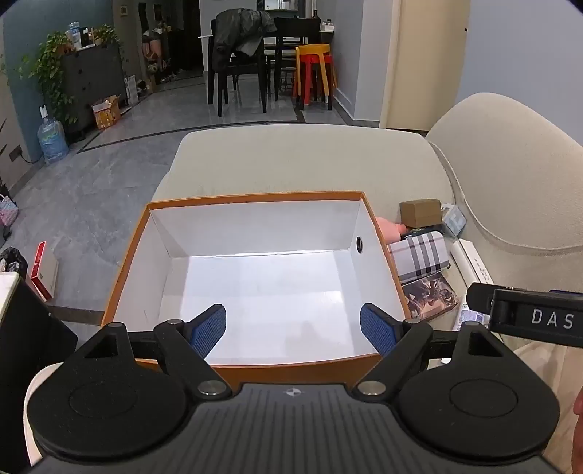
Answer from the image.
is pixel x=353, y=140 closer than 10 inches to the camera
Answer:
nope
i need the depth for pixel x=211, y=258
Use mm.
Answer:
It's about 410 millimeters away.
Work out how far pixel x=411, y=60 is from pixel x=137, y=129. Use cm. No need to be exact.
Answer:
I'd say 234 centimeters.
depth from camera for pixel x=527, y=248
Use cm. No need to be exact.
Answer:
Estimated at 30 centimeters.
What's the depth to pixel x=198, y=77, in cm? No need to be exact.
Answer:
339 centimeters from the camera.
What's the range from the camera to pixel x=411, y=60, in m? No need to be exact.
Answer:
Somewhere near 1.49 meters.
